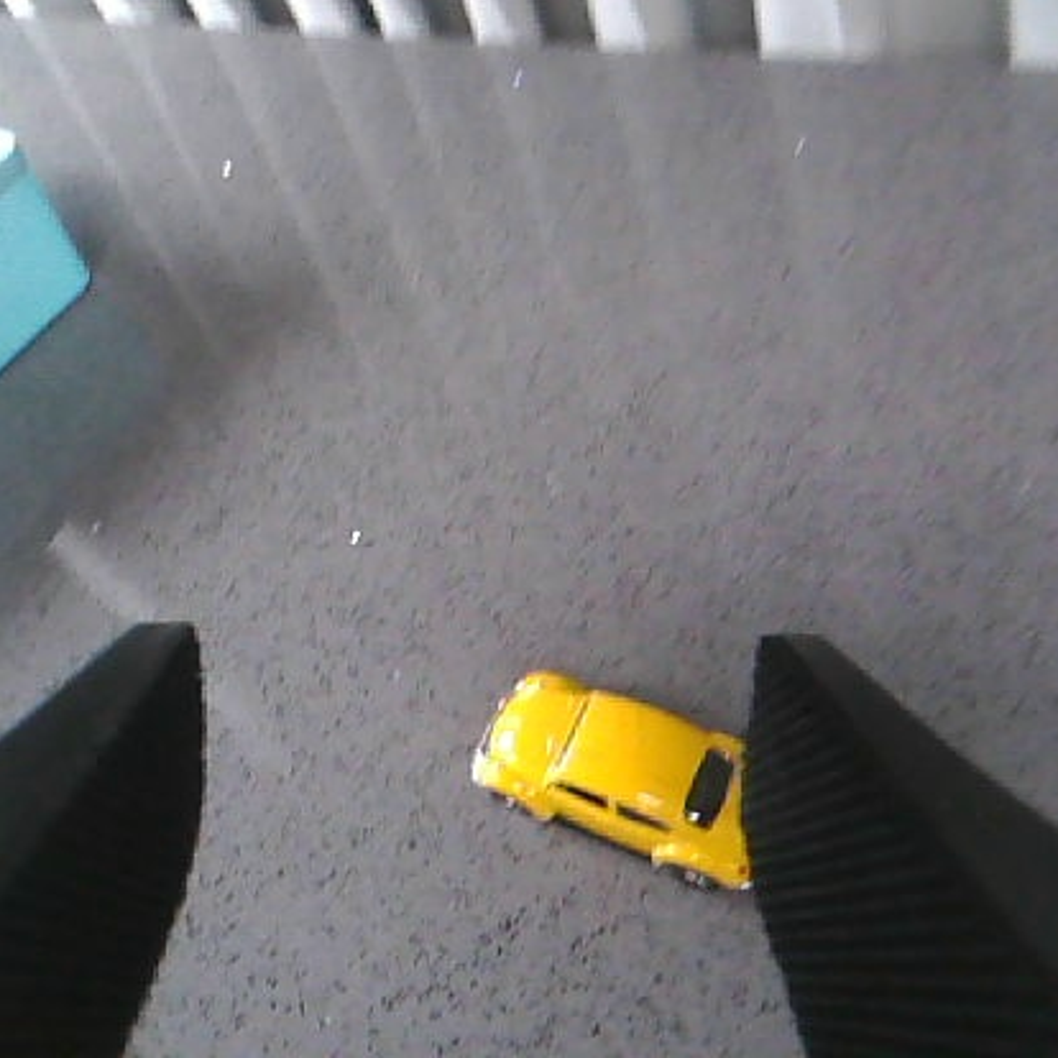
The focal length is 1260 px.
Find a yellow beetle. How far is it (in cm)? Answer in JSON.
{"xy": [601, 762], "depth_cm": 42.3}
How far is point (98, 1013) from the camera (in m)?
0.089
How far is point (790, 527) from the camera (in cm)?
49.7
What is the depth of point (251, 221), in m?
0.737
